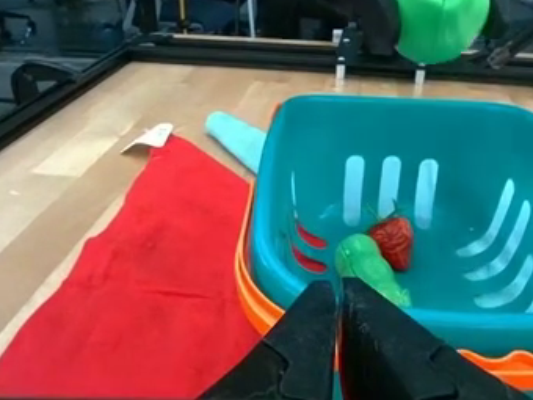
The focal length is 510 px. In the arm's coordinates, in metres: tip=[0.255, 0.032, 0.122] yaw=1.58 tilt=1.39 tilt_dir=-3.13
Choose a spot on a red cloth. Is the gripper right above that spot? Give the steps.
Red cloth: pixel (140, 331)
Spot straight below the gripper: below the picture
Error right in the picture ~ -0.090 m
Error up in the picture ~ 0.122 m
Picture right, in the arm's axes = (cos(yaw), sin(yaw)) = (cos(1.58), sin(1.58)) = (-0.009, 1.000)
Picture up, in the arm's axes = (-sin(yaw), cos(yaw)) = (-1.000, -0.009)
Move = error right * picture right + error up * picture up = -0.090 * (-0.009, 1.000) + 0.122 * (-1.000, -0.009) = (-0.121, -0.091) m
Target = tip + move = (0.255, 0.032) + (-0.121, -0.091) = (0.134, -0.059) m
Length of the move = sqrt((-0.121)**2 + (-0.091)**2) = 0.151 m
Lined up (within 0.02 m)? 0.151 >= 0.02, so no
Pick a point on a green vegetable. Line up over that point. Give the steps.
Green vegetable: pixel (359, 262)
Spot straight below the gripper: below the picture
Error right in the picture ~ 0.030 m
Error up in the picture ~ 0.152 m
Picture right, in the arm's axes = (cos(yaw), sin(yaw)) = (cos(1.58), sin(1.58)) = (-0.009, 1.000)
Picture up, in the arm's axes = (-sin(yaw), cos(yaw)) = (-1.000, -0.009)
Move = error right * picture right + error up * picture up = 0.030 * (-0.009, 1.000) + 0.152 * (-1.000, -0.009) = (-0.152, 0.029) m
Target = tip + move = (0.255, 0.032) + (-0.152, 0.029) = (0.103, 0.061) m
Length of the move = sqrt((-0.152)**2 + 0.029**2) = 0.155 m
Lined up to begin with (within 0.02 m)? 0.155 >= 0.02, so no
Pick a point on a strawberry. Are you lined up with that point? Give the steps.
Strawberry: pixel (391, 231)
Spot straight below the gripper: below the picture
Error right in the picture ~ 0.056 m
Error up in the picture ~ 0.194 m
Picture right, in the arm's axes = (cos(yaw), sin(yaw)) = (cos(1.58), sin(1.58)) = (-0.009, 1.000)
Picture up, in the arm's axes = (-sin(yaw), cos(yaw)) = (-1.000, -0.009)
Move = error right * picture right + error up * picture up = 0.056 * (-0.009, 1.000) + 0.194 * (-1.000, -0.009) = (-0.195, 0.054) m
Target = tip + move = (0.255, 0.032) + (-0.195, 0.054) = (0.060, 0.086) m
Length of the move = sqrt((-0.195)**2 + 0.054**2) = 0.202 m
Lined up (within 0.02 m)? 0.202 >= 0.02, so no
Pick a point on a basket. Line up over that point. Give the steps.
Basket: pixel (527, 280)
Spot straight below the gripper: below the picture
Error right in the picture ~ 0.126 m
Error up in the picture ~ 0.146 m
Picture right, in the arm's axes = (cos(yaw), sin(yaw)) = (cos(1.58), sin(1.58)) = (-0.009, 1.000)
Picture up, in the arm's axes = (-sin(yaw), cos(yaw)) = (-1.000, -0.009)
Move = error right * picture right + error up * picture up = 0.126 * (-0.009, 1.000) + 0.146 * (-1.000, -0.009) = (-0.147, 0.125) m
Target = tip + move = (0.255, 0.032) + (-0.147, 0.125) = (0.108, 0.157) m
Length of the move = sqrt((-0.147)**2 + 0.125**2) = 0.193 m
Lined up to begin with (within 0.02 m)? 0.193 >= 0.02, so no
